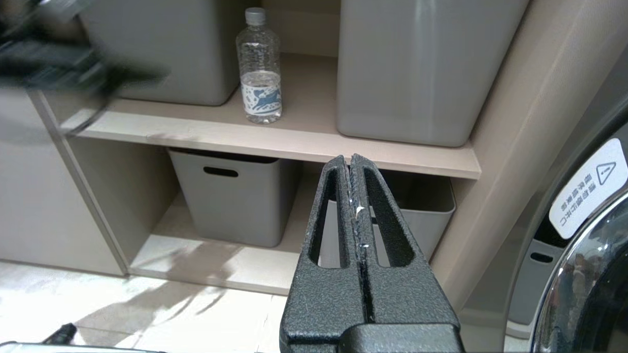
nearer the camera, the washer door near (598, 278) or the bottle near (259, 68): the washer door
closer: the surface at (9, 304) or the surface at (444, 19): the surface at (444, 19)
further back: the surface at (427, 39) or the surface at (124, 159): the surface at (124, 159)
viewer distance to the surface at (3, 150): 584 mm
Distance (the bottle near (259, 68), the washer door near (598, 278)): 508 mm
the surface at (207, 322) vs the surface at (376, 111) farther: the surface at (207, 322)
